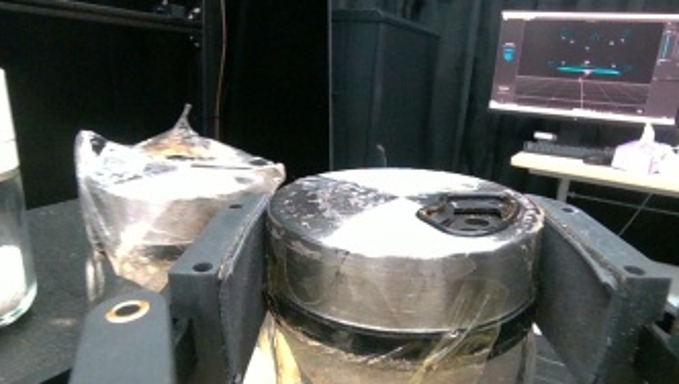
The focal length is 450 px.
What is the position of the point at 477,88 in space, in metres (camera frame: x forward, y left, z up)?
(1.944, -0.613, 0.457)

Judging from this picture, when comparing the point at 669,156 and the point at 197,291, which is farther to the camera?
the point at 669,156

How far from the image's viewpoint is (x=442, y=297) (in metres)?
0.061

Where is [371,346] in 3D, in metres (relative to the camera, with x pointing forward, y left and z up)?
(0.063, -0.005, -0.022)

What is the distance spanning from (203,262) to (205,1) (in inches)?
55.82

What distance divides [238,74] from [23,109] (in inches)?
23.29

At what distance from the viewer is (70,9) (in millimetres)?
1059

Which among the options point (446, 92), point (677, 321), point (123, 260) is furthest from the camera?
point (446, 92)

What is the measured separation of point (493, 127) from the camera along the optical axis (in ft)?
6.329

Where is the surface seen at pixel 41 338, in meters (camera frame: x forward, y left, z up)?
(0.227, 0.150, -0.074)

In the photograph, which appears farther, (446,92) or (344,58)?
(446,92)

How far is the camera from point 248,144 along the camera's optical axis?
1.477 metres

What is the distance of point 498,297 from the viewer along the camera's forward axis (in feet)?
0.210

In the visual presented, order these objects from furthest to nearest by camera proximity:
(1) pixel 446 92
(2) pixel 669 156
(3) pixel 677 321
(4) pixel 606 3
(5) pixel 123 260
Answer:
(1) pixel 446 92 > (4) pixel 606 3 > (2) pixel 669 156 > (5) pixel 123 260 > (3) pixel 677 321

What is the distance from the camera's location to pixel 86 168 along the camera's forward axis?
0.121 m

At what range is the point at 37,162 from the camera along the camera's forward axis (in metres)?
1.086

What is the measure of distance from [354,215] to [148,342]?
1.36 inches

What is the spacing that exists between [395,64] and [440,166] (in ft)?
2.187

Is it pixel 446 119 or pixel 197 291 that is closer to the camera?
pixel 197 291

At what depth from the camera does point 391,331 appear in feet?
0.202

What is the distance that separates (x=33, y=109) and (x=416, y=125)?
134.3cm

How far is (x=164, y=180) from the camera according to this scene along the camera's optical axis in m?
0.119
